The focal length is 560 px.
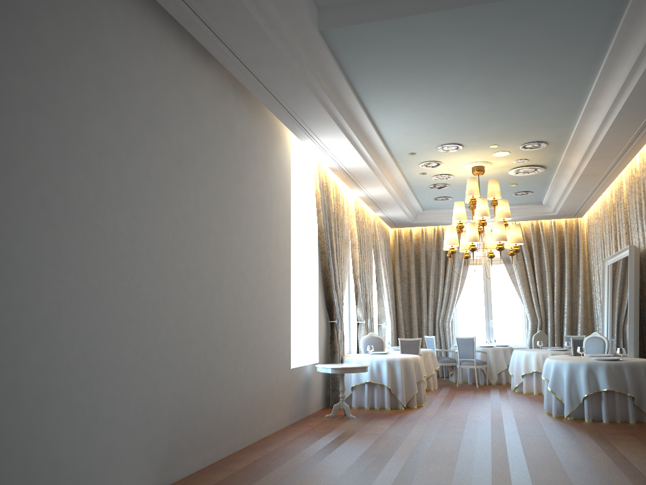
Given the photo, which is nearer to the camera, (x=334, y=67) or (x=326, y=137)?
(x=334, y=67)

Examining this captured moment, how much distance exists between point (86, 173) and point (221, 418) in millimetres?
3035

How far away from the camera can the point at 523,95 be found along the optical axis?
7292 mm

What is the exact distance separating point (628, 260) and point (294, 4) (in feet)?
22.8

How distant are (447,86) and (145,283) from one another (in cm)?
447

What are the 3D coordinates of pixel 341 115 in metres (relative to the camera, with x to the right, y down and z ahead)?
(0.25, -1.68, 7.42)

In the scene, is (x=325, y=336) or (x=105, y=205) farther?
(x=325, y=336)

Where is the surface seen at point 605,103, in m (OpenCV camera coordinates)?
(3.70, -1.82, 7.32)

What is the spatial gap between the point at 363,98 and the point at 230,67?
2118 mm

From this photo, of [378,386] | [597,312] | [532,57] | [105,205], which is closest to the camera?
[105,205]

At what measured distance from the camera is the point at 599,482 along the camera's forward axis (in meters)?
4.86

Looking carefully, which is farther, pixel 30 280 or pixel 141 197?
pixel 141 197

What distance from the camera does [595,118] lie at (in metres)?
7.91

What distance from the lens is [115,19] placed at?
4.47 m

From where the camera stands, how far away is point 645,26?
5.44 m

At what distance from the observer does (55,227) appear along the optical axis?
12.3 ft

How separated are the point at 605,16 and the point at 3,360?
587 cm

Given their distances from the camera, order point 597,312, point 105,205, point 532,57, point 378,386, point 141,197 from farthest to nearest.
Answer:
point 597,312 → point 378,386 → point 532,57 → point 141,197 → point 105,205

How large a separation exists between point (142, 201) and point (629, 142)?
23.8 ft

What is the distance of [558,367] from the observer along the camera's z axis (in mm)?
8405

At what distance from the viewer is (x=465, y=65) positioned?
645 cm

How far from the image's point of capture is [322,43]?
5.83 metres

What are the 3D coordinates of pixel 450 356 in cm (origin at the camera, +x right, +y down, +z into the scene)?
(315, 282, 1386)
